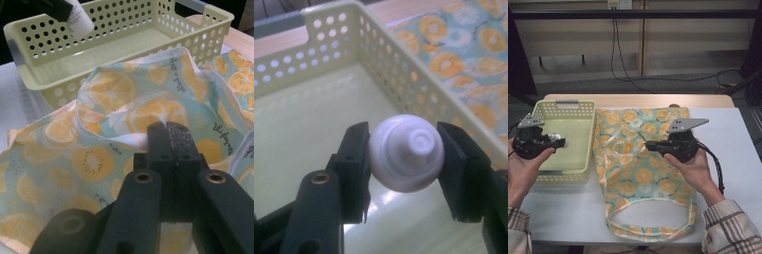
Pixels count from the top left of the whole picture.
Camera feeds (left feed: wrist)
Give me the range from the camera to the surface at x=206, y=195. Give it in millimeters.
61

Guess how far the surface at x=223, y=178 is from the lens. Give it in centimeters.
6.8

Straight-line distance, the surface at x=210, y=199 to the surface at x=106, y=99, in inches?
4.6

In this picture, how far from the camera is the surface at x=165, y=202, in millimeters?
78

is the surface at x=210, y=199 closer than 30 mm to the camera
no

